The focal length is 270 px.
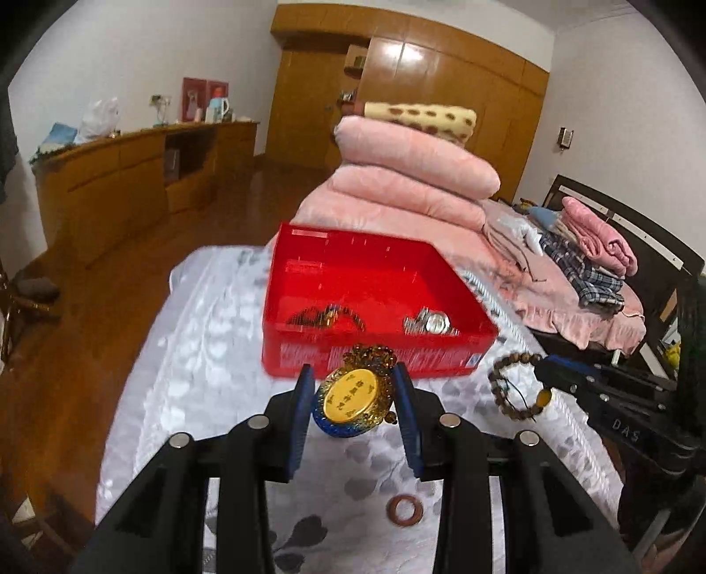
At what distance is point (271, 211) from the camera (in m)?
1.893

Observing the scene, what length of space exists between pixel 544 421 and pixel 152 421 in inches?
16.95

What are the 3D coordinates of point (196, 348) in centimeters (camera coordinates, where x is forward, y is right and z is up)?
(25.0, -16.7, -5.1)

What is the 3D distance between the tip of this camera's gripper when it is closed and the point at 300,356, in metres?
0.114

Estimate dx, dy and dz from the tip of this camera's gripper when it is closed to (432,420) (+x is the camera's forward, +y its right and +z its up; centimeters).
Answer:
(-5.3, 2.5, -0.3)

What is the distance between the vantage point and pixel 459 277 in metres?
0.358

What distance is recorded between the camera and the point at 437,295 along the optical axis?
0.416 meters

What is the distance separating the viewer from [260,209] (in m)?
1.890

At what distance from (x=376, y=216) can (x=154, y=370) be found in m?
0.805

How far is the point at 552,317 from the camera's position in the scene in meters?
0.889

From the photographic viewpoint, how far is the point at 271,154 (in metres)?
3.510

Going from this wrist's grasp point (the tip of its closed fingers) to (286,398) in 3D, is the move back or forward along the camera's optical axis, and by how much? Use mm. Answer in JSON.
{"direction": "back", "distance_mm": 41}

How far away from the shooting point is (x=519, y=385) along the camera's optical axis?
30.2 cm

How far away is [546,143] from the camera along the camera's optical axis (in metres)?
2.246

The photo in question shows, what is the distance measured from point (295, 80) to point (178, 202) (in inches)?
110.17

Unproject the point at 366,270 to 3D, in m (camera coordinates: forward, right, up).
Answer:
(0.451, 0.021, 0.050)

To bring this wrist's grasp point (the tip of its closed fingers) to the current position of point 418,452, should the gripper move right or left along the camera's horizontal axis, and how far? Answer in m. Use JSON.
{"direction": "right", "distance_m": 0.018}

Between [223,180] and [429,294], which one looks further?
[223,180]

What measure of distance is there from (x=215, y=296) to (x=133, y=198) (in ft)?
4.767

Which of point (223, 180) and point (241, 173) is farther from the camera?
point (241, 173)

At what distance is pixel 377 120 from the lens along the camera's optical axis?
0.848 m

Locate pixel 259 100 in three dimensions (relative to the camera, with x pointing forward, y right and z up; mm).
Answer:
(2720, -1256, 2678)

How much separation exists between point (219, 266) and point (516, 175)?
3775 mm

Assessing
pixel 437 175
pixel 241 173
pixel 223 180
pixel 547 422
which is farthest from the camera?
pixel 241 173

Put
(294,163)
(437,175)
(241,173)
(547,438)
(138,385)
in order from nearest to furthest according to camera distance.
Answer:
(138,385), (547,438), (437,175), (241,173), (294,163)

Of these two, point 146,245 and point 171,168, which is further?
point 171,168

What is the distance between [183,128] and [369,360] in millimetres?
1988
